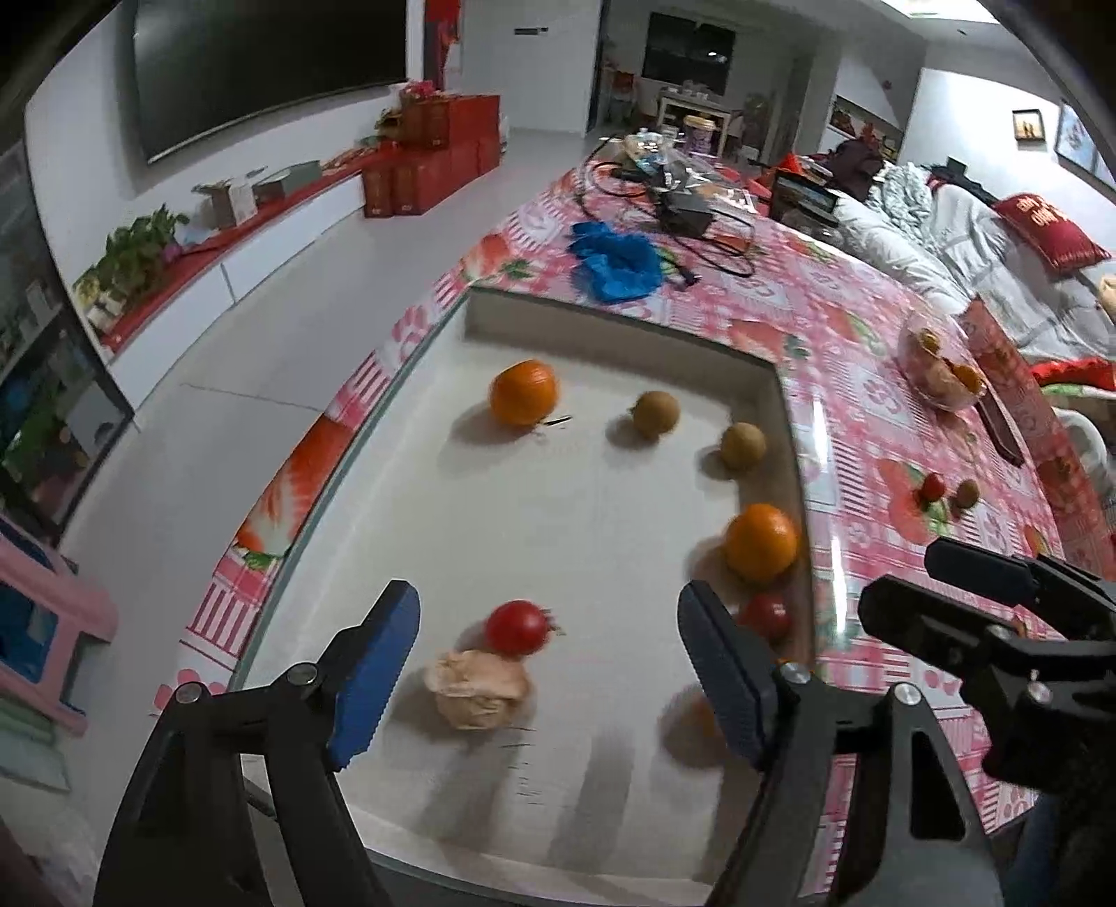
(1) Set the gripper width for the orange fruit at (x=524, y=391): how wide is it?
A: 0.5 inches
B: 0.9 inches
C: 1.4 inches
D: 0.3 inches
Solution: C: 1.4 inches
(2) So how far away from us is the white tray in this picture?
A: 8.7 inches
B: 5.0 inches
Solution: B: 5.0 inches
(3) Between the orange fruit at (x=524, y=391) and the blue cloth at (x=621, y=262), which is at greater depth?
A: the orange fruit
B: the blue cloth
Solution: B: the blue cloth
